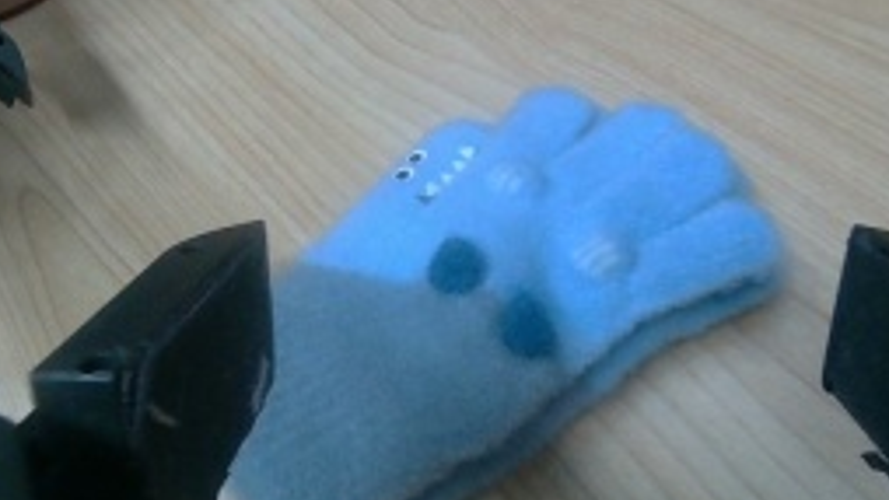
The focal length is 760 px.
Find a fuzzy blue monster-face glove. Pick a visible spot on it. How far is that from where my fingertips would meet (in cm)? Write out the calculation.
Where the fingertips would meet: at (534, 281), depth ≈ 11.2 cm
Fuzzy blue monster-face glove: at (554, 246), depth ≈ 17.5 cm
Ahead = object depth - fingertip depth = 17.5 - 11.2 = 6.3 cm
Right of the fingertips ≈ 1.0 cm
Down from the fingertips ≈ -0.4 cm
Straight-line distance = √(ahead² + right² + down²) = √(6.3² + 1.0² + (-0.4)²) = 6.4 cm
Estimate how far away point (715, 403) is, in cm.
16.4
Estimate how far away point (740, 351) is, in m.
0.169
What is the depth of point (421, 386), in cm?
15.8
